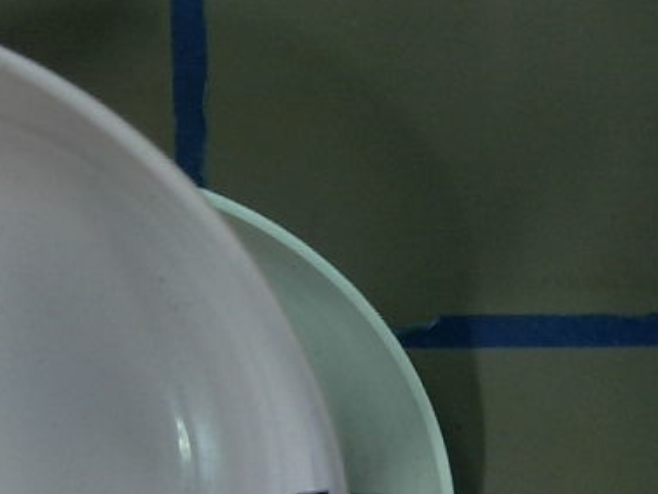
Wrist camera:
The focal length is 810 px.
(1) Which of the spot at pixel 6,25 and the spot at pixel 138,320 is at the front, depth-wise? Tell me briefly.
Solution: The spot at pixel 138,320, I think.
(2) Which of the spot at pixel 159,407 and the spot at pixel 449,348 is at the front, depth-wise? Tell me briefly.
Solution: The spot at pixel 159,407, I think.
(3) Which of the spot at pixel 657,177 and the spot at pixel 51,391 is at the front, depth-wise? Tell me briefly.
Solution: The spot at pixel 51,391, I think.
(4) What's the depth to the spot at pixel 137,229? (Unit: inches) Tell me briefly.
Solution: 6.6 in or so.
(5) I'd like to know the distance between the spot at pixel 6,25 and the spot at pixel 51,391. (Unit: inches) Tell me briefly.
Solution: Just about 4.0 in.
(6) Based on this photo, what's the distance between the spot at pixel 449,348 and the spot at pixel 137,229? (Unit: inches) Tell me briefly.
Solution: Best guess: 4.0 in.
